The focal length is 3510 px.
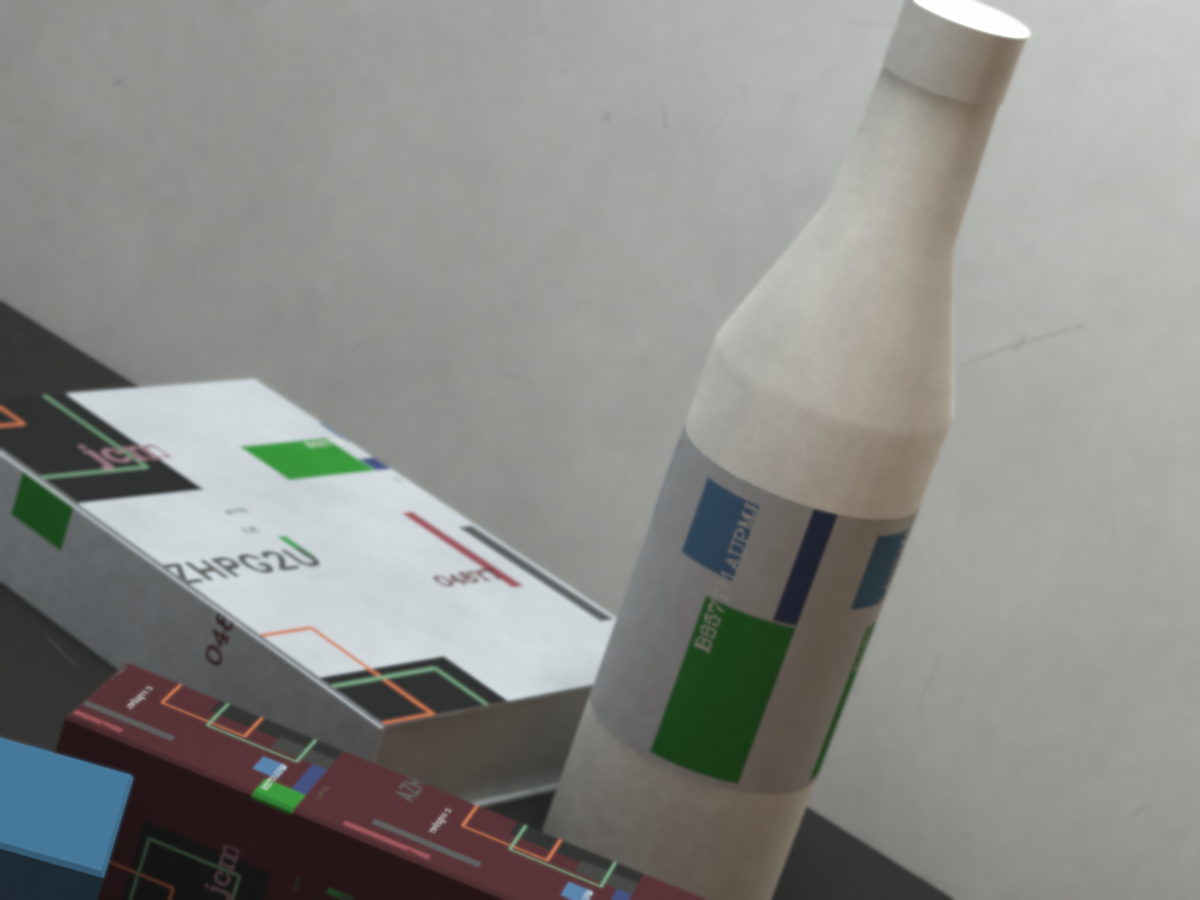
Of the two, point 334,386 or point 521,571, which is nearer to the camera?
point 521,571

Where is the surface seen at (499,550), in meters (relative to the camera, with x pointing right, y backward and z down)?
(-0.027, -0.959, 0.027)

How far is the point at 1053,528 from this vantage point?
1124 mm

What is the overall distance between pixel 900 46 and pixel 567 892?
208mm

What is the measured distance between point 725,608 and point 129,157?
577mm

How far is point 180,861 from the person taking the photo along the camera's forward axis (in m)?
0.754

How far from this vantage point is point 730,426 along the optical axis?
32.31 inches

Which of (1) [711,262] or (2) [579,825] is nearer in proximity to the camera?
(2) [579,825]

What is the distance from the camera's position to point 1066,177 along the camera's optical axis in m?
1.109

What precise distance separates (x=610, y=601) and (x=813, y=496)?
0.419 meters

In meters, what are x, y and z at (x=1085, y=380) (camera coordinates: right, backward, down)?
(0.154, -1.112, -0.022)

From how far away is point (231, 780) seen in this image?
2.453ft

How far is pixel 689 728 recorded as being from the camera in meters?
0.838

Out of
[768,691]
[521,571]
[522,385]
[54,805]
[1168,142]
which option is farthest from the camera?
[522,385]

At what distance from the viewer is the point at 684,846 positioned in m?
0.847

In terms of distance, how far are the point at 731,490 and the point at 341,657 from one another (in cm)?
11.1

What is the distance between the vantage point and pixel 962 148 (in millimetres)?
804
